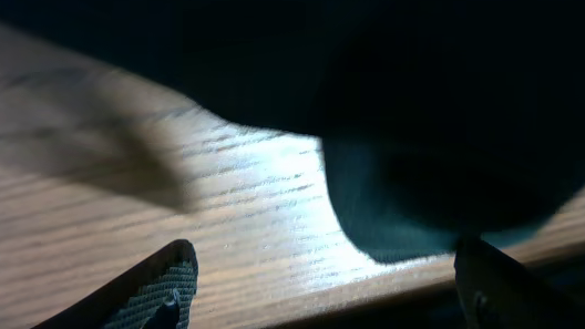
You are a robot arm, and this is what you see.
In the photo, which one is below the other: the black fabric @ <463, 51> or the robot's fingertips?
the robot's fingertips

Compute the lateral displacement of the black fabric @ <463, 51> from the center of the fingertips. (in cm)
3.3 to the right

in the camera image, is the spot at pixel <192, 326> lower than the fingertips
yes

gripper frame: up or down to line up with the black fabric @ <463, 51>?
up

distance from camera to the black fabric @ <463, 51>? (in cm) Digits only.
8.4

